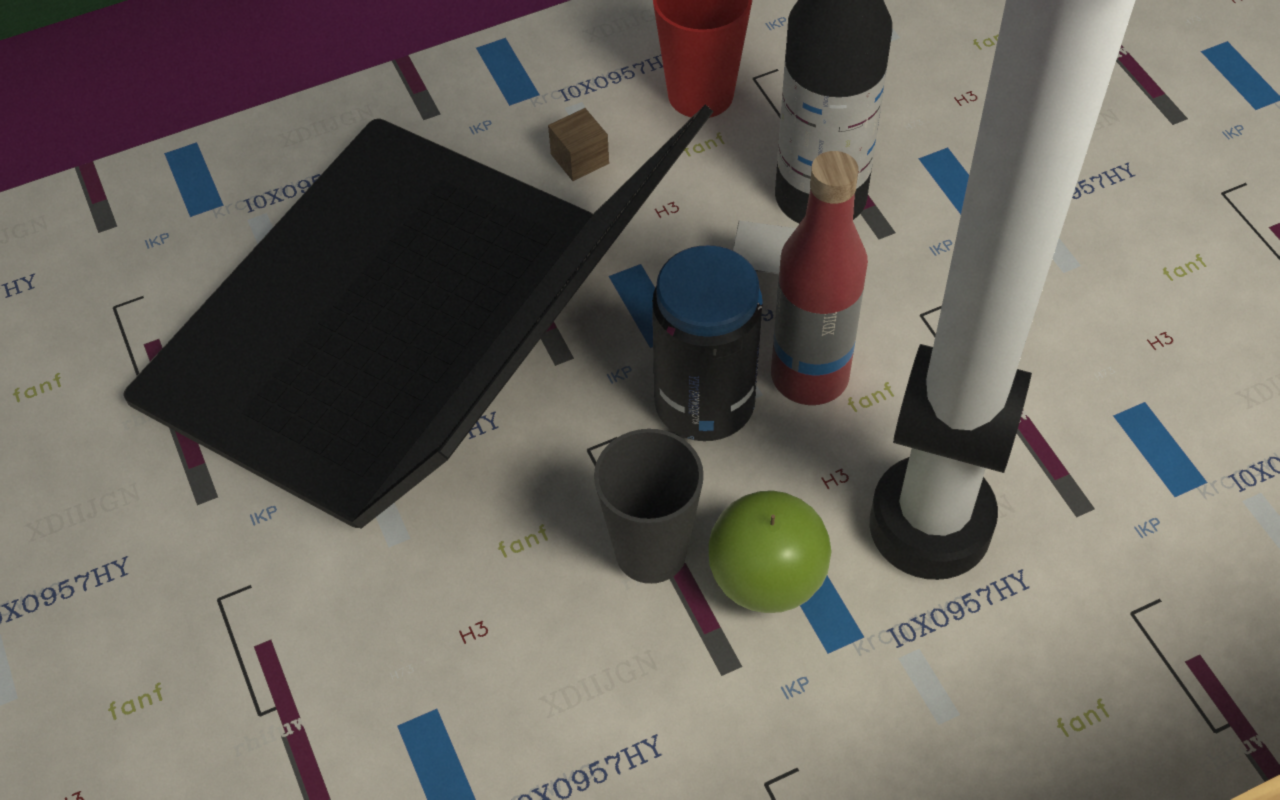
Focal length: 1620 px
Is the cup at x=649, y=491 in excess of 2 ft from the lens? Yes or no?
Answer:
yes
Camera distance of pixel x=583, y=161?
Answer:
Maybe 4.4 ft.
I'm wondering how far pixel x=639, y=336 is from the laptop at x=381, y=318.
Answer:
Looks like 0.7 ft.
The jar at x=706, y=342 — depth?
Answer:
I'd estimate 3.6 ft.
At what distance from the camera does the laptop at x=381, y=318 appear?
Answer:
About 4.1 ft.
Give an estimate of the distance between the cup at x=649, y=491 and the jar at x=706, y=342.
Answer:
Roughly 0.4 ft.
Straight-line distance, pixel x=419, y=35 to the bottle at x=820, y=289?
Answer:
Close to 5.2 ft.
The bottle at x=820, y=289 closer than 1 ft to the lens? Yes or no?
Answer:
no
